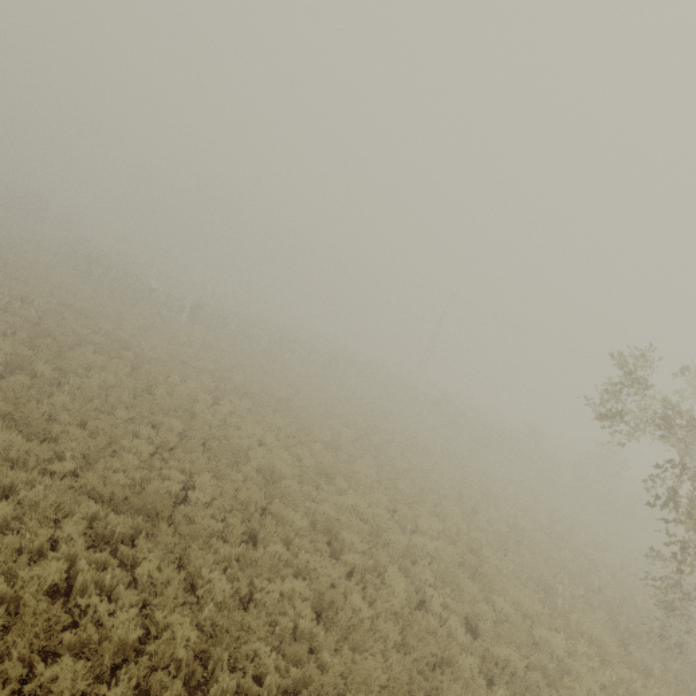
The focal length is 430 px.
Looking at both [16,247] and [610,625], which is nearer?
[610,625]

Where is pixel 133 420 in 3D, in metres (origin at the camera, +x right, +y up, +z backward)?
(-5.65, -1.92, -11.04)

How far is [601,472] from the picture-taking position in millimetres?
32039

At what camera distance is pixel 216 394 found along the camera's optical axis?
1516 centimetres

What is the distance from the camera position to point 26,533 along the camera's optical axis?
19.6ft

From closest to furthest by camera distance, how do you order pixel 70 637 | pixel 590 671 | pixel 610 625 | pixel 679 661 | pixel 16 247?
pixel 70 637 → pixel 590 671 → pixel 679 661 → pixel 610 625 → pixel 16 247

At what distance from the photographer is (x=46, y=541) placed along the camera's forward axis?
6042 mm

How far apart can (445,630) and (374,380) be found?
24.7 meters

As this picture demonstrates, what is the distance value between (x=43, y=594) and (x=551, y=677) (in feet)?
27.8

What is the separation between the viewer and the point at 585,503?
2505 centimetres

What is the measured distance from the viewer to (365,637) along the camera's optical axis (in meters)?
6.68

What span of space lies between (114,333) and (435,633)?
17.0 metres

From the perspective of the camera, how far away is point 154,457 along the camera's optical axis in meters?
9.31

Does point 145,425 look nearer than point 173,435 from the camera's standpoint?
No

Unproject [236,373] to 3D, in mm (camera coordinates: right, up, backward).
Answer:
(-4950, -1160, -18785)

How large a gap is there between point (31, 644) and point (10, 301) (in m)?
15.3

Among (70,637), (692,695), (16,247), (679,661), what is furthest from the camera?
(16,247)

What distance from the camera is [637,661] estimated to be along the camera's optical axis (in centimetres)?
985

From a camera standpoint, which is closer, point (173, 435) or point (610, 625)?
point (173, 435)

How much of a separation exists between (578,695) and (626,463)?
95.7 ft

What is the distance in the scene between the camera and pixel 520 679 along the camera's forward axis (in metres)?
8.11

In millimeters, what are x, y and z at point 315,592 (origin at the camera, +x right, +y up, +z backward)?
(-545, -4054, -7051)
